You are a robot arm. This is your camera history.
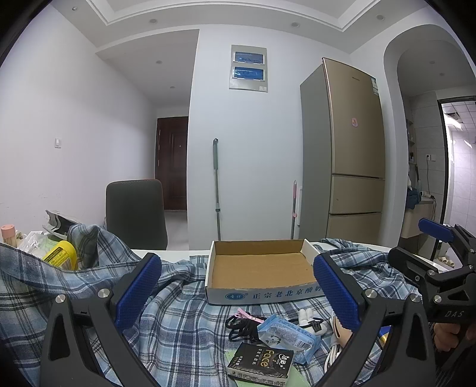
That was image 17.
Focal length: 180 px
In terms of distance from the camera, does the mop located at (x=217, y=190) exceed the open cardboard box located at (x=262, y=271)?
Yes.
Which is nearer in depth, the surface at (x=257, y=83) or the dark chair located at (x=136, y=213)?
The dark chair located at (x=136, y=213).
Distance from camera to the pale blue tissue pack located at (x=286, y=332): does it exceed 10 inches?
No.
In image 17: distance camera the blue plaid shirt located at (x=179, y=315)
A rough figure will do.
9 inches.
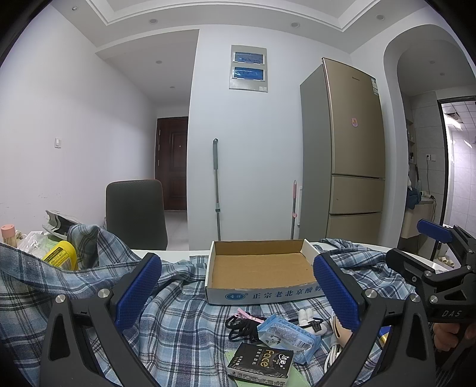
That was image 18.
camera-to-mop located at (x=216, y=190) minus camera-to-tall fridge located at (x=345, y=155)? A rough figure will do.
18 inches.
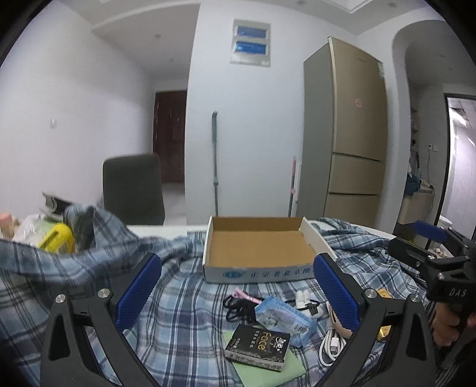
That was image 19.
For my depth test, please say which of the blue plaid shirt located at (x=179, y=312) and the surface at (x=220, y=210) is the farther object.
The surface at (x=220, y=210).
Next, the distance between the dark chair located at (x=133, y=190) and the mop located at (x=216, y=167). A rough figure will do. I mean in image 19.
27 inches.
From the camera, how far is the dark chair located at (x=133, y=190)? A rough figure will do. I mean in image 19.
36 inches.
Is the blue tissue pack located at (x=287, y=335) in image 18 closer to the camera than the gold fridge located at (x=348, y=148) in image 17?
Yes.
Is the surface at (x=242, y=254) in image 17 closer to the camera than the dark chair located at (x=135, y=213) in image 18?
Yes.
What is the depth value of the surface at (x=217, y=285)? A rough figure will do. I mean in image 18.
13 inches.
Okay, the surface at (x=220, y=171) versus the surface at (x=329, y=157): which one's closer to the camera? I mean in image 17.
The surface at (x=329, y=157).
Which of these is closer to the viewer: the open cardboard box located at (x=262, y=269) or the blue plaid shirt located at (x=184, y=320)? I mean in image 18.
The blue plaid shirt.
